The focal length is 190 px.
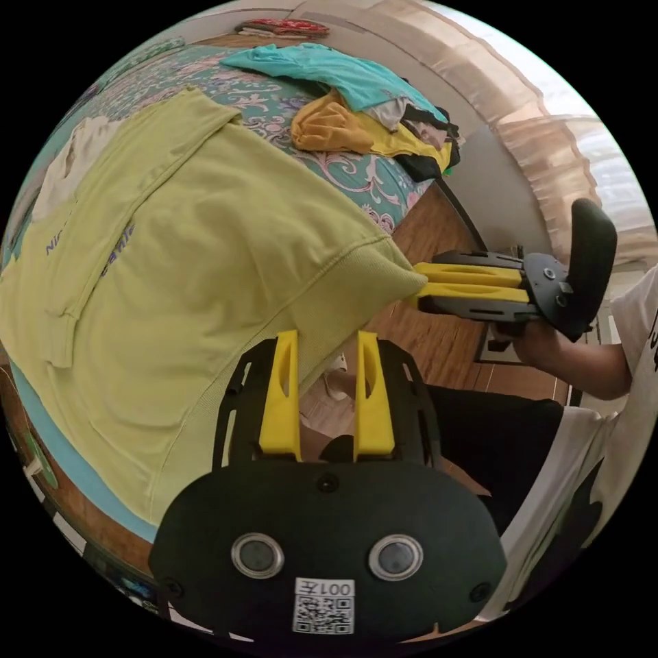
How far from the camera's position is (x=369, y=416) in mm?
72

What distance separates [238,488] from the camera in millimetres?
43

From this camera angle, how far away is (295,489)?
0.044m

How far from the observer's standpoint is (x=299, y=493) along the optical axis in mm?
43

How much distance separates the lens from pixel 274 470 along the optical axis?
49 mm

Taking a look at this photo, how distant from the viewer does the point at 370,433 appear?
0.066 m

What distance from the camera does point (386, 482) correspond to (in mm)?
45

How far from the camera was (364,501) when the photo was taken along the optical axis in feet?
0.137

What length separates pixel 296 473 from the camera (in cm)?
4.8
